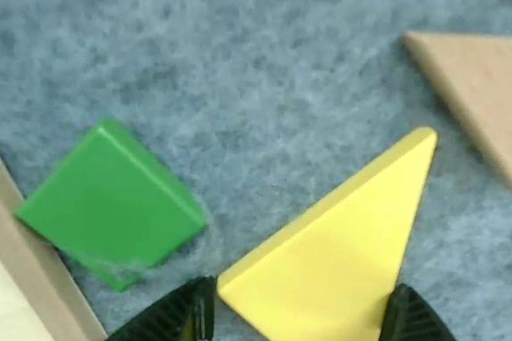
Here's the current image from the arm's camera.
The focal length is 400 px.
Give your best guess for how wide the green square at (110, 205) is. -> ~3 cm
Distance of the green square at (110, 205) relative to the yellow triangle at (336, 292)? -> ~6 cm
